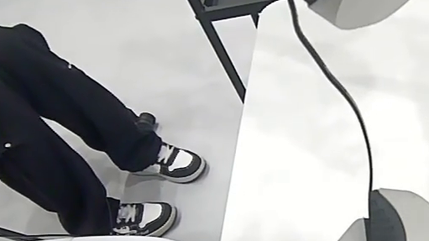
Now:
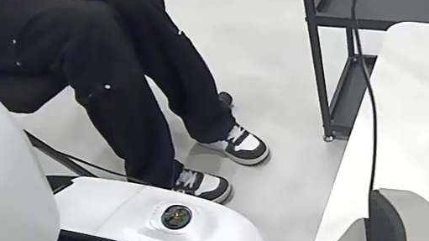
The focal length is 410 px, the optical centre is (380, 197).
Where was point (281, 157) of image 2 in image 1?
[219, 165]
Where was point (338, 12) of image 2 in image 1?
[231, 1]
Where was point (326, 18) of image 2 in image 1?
[219, 11]
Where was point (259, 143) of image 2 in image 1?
[192, 156]
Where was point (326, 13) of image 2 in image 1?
[217, 6]
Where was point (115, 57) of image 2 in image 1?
[5, 113]
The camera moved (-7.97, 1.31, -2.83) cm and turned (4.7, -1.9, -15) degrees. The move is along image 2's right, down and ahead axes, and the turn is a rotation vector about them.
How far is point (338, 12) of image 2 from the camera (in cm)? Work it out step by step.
Match in image 1: (231, 1)
Lens distortion: too large to triangulate
Depth ≈ 84.0 cm
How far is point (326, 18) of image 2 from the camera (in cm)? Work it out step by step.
Match in image 1: (219, 11)
Lens distortion: too large to triangulate
Depth ≈ 83.4 cm
